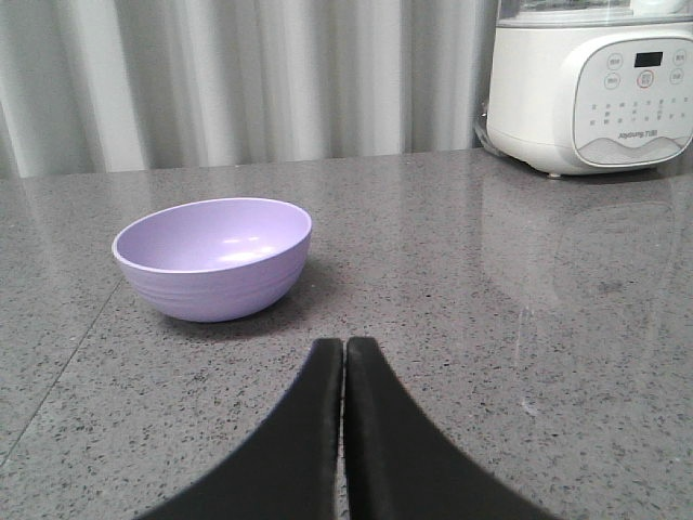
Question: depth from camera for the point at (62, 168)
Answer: I'd estimate 774 millimeters.

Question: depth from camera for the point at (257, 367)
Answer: I'd estimate 321 millimeters.

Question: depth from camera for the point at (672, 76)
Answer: I'd estimate 566 millimeters.

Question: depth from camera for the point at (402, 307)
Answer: I'd estimate 380 millimeters.

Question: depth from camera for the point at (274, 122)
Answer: I'd estimate 782 millimeters.

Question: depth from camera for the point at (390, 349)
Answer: I'd estimate 334 millimeters.

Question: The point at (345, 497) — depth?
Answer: Looks like 233 millimeters.

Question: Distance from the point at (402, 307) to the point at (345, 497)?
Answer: I'd say 165 millimeters.

